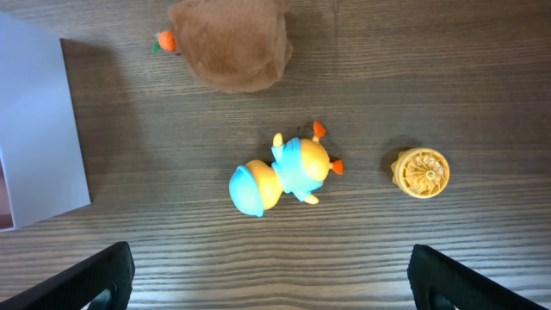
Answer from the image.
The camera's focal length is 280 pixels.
To stack the brown plush toy near 234,46 on top of the yellow toy near 419,167, which way across the picture must the brown plush toy near 234,46 be moved, left or right?
right
Is it wrong to say the brown plush toy near 234,46 isn't to the left of the yellow toy near 419,167?
yes
